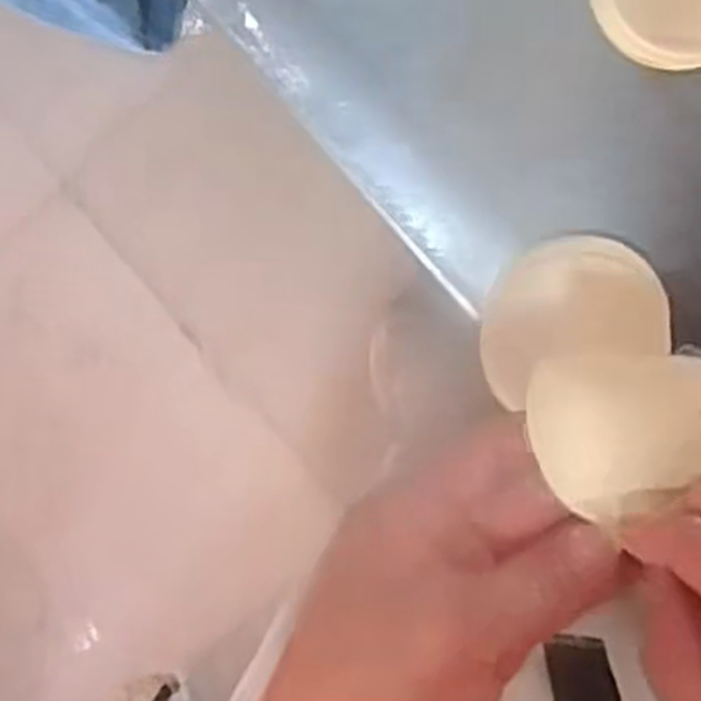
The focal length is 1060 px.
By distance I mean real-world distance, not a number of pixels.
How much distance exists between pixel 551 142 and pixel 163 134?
3.245 feet

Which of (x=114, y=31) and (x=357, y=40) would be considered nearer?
(x=357, y=40)

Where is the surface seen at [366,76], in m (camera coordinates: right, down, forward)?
(0.008, -0.136, 0.520)

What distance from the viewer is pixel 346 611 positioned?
33.3 cm

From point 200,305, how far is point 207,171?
18.5 centimetres

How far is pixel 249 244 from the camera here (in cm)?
145.4

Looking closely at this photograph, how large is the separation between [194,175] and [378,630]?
1174mm

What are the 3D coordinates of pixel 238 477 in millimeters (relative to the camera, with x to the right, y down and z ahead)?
(-158, 177, 1508)

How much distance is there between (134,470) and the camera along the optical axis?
1.514 meters

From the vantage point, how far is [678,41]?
474 millimetres

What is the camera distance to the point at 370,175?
0.530m

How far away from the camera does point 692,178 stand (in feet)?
1.656

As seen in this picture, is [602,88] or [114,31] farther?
[114,31]

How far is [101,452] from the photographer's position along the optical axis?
4.954ft

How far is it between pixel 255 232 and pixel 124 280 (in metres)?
0.195

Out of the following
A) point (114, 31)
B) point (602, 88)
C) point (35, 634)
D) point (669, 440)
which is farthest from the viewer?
point (35, 634)

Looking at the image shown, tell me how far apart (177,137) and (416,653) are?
119.1 centimetres

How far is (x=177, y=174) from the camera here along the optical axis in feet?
4.704

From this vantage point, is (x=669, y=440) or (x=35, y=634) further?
(x=35, y=634)

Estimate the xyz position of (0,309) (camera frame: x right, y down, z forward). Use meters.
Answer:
(-0.487, -0.058, 1.490)

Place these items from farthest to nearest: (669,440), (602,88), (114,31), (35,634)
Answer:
(35,634)
(114,31)
(602,88)
(669,440)

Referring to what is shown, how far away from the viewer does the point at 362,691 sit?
0.322m

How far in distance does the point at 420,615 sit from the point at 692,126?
0.961ft
